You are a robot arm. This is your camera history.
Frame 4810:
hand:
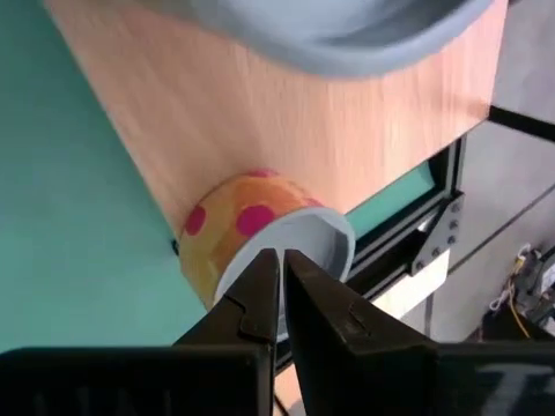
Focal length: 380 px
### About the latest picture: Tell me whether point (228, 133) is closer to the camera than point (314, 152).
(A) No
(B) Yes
(B) Yes

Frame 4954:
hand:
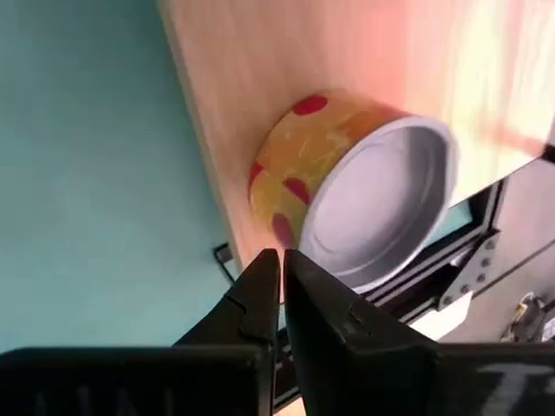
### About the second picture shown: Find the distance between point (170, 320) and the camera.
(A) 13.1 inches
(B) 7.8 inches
(B) 7.8 inches

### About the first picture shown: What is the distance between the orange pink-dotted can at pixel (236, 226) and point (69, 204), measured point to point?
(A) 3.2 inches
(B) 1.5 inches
(A) 3.2 inches

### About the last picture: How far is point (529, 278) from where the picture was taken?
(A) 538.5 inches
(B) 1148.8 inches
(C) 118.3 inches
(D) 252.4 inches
(C) 118.3 inches

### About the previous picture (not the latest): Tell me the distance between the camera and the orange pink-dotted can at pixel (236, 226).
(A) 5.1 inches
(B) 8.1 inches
(A) 5.1 inches

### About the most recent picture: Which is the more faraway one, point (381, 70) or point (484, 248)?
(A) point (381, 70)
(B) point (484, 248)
(B) point (484, 248)

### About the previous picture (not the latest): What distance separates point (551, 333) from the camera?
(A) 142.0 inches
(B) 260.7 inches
(A) 142.0 inches

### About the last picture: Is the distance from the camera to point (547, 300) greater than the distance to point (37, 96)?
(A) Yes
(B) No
(A) Yes

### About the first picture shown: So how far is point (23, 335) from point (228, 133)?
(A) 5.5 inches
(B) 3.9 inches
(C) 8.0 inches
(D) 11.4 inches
(A) 5.5 inches

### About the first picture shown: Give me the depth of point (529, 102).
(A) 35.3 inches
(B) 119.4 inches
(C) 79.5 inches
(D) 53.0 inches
(C) 79.5 inches

